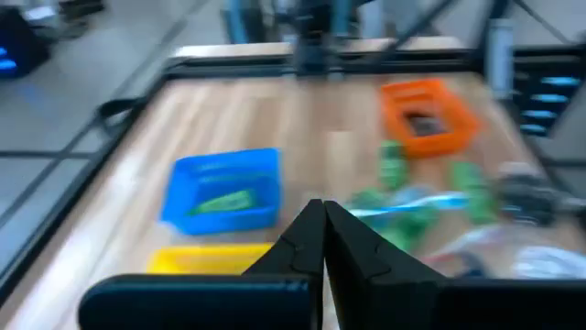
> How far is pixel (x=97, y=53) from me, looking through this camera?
3.094 meters
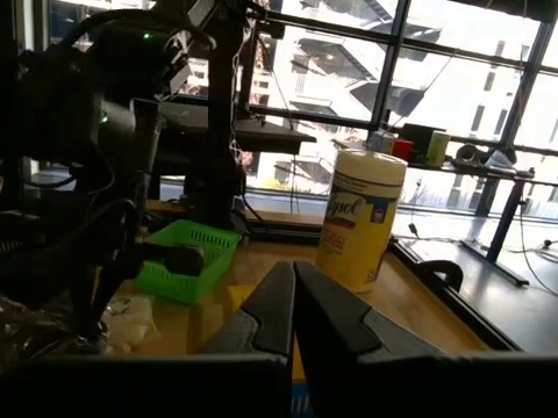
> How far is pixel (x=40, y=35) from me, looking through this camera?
2.861 meters
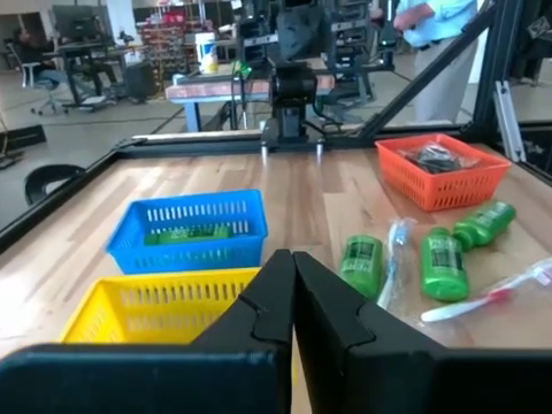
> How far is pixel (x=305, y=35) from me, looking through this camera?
0.508 meters
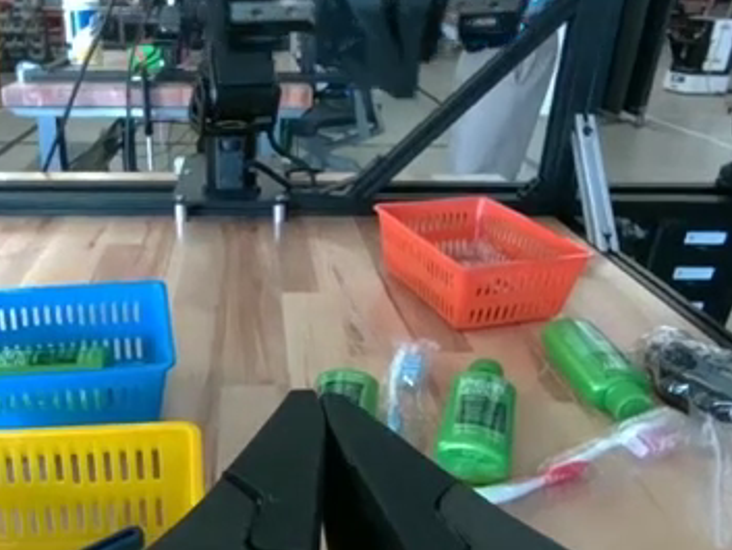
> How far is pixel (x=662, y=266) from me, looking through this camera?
0.893 meters
